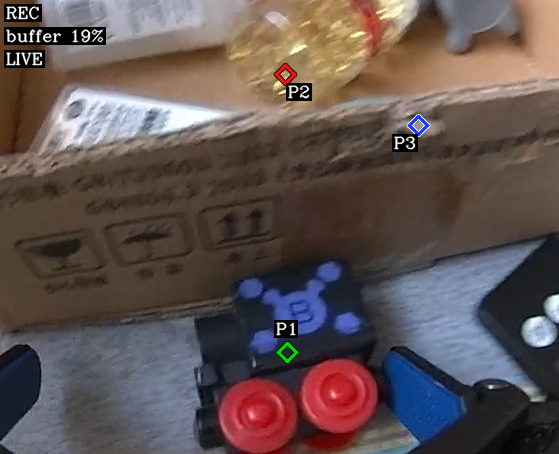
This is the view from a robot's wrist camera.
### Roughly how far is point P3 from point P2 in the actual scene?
8.1 cm

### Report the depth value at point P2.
18.7 cm

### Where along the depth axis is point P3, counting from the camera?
11.9 cm

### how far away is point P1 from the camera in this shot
13.4 cm

